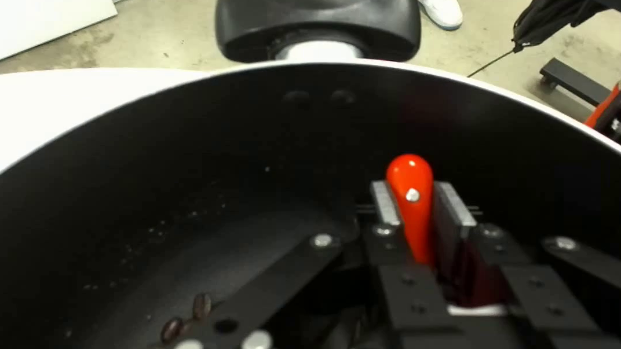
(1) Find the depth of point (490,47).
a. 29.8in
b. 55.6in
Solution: b. 55.6in
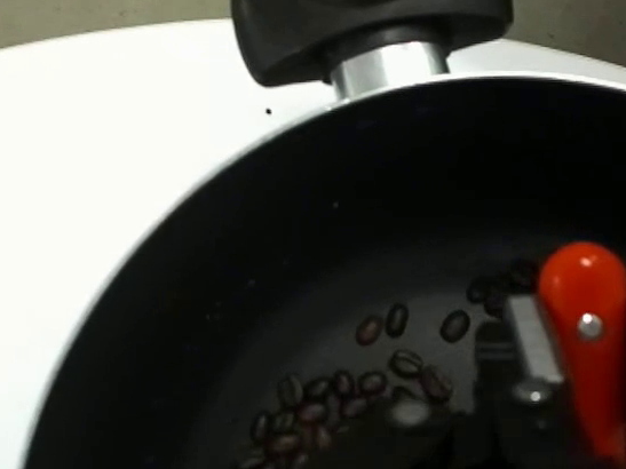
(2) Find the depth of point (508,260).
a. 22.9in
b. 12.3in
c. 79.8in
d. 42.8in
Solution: b. 12.3in
